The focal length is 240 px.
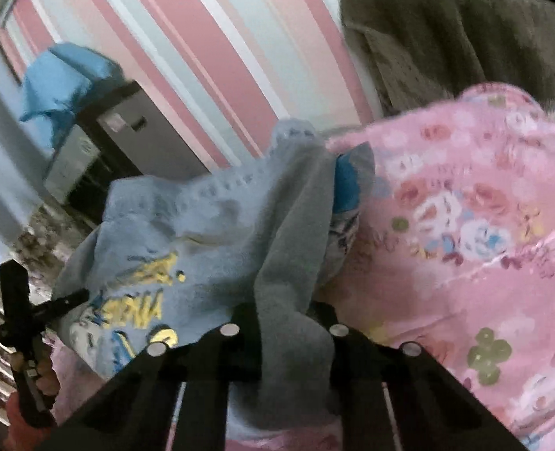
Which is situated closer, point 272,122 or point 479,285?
point 479,285

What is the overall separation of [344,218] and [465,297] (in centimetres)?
8.8

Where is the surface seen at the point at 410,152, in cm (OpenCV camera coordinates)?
(12.2, -6.7, 19.0)

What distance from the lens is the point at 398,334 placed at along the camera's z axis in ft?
0.36

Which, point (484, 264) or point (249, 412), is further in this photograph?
point (484, 264)

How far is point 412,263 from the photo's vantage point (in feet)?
0.43

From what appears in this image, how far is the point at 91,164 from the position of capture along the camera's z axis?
1.517ft

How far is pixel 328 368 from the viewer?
0.07m

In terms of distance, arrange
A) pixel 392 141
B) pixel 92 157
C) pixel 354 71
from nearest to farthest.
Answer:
pixel 392 141
pixel 92 157
pixel 354 71

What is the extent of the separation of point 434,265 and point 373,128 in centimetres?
18.0

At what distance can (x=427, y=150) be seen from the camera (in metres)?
0.18

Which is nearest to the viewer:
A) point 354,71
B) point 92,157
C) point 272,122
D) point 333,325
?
point 333,325

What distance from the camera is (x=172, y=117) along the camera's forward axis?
711 millimetres

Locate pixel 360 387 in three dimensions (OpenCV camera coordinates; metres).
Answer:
(0.023, 0.046, 0.053)

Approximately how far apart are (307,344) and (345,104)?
2.469 feet

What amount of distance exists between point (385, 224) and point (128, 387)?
0.572ft

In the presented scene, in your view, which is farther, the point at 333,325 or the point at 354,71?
the point at 354,71

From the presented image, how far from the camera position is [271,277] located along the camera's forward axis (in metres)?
0.11

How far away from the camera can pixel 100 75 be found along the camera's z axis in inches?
18.11

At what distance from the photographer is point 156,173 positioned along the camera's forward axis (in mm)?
613

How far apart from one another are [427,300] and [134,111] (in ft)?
2.58

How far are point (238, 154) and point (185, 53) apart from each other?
404 millimetres

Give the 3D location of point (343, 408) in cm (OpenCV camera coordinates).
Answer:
(1.8, 5.0, 5.0)
